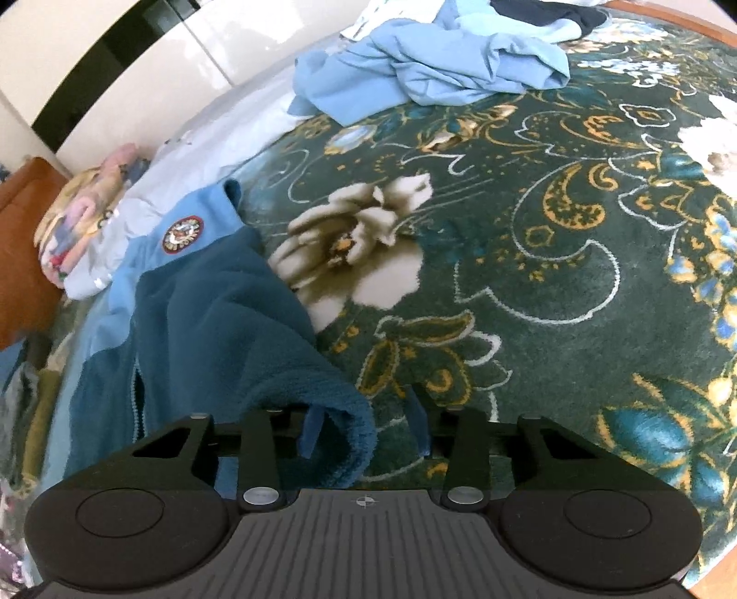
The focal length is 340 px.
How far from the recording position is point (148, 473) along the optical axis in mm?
55

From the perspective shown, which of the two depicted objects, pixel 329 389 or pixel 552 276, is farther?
pixel 552 276

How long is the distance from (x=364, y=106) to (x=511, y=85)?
0.619 ft

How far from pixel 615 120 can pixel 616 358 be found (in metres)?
0.210

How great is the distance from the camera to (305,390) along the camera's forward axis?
0.120m

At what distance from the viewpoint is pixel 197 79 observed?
1304mm

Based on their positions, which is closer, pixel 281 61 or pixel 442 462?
pixel 442 462

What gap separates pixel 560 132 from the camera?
0.211 m

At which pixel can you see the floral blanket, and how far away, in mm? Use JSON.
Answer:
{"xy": [530, 276], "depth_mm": 165}

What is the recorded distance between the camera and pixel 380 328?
19.4cm

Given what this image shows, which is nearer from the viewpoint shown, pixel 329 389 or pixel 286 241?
pixel 329 389

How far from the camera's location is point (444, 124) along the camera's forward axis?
29.3 centimetres

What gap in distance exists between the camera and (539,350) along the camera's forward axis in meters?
0.144

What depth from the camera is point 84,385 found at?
0.316 metres

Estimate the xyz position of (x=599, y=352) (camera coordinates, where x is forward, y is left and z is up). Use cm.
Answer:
(12.9, -10.5, -1.6)

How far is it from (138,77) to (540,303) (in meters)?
2.024

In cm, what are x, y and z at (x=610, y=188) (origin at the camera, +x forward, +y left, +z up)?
(16.6, -15.4, 8.0)

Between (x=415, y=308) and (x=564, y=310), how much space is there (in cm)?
8.0
